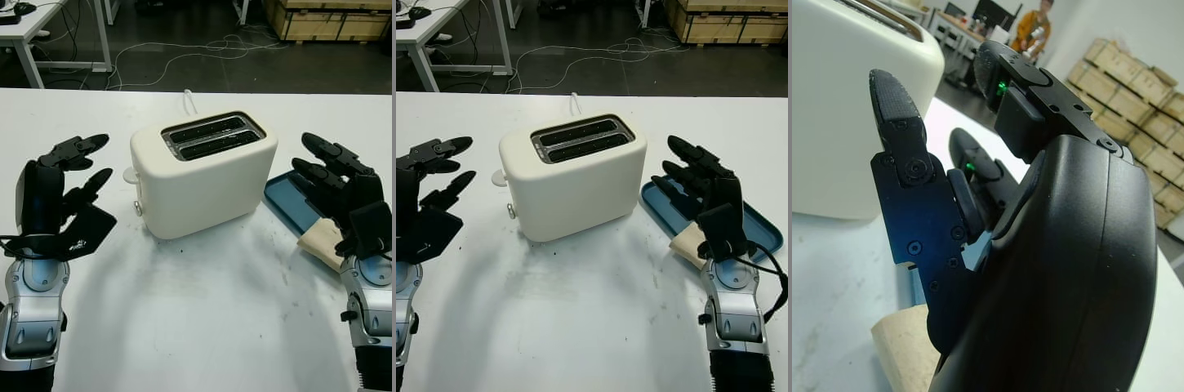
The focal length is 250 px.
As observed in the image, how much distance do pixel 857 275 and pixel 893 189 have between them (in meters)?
0.181

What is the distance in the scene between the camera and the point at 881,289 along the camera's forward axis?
0.216 meters

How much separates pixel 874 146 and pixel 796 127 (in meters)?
0.052

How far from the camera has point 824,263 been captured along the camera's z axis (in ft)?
0.686

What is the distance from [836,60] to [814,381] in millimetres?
206

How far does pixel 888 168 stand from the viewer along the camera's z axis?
7.6 centimetres

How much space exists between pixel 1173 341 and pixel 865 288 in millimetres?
459

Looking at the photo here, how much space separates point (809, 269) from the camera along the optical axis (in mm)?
201

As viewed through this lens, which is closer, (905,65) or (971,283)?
(971,283)

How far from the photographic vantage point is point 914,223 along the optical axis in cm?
7.3

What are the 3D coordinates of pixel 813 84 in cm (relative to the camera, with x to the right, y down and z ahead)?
(-11.2, -7.1, 15.1)

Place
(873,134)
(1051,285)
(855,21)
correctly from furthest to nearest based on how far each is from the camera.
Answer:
(873,134) > (855,21) > (1051,285)

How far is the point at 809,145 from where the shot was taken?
17.7 cm

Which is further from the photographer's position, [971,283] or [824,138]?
[824,138]

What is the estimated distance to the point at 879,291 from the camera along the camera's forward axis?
215mm

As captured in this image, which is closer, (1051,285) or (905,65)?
(1051,285)

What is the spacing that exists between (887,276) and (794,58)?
182mm

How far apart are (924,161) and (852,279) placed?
0.608ft

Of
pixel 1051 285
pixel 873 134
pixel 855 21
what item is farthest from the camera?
pixel 873 134

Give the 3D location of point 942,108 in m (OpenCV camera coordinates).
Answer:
(-0.110, -0.210, 0.586)

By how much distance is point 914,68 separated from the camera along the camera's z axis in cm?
16.2

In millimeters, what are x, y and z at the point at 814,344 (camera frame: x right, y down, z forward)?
(-122, 105, 169)

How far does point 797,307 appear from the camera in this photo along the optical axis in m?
0.180
